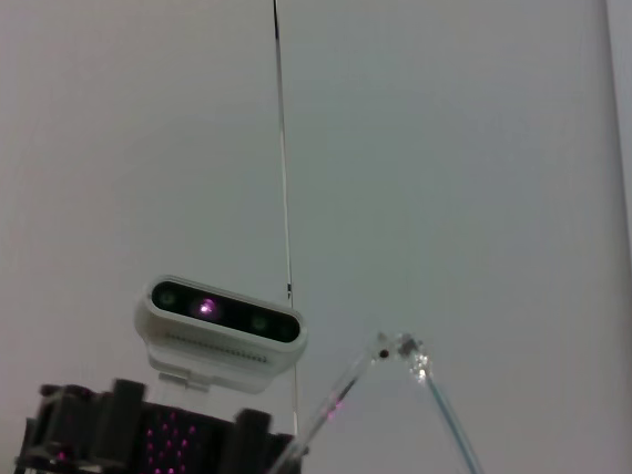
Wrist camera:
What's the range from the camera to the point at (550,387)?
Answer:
67 centimetres
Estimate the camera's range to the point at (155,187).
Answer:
66 centimetres
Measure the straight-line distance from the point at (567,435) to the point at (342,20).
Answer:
47 centimetres
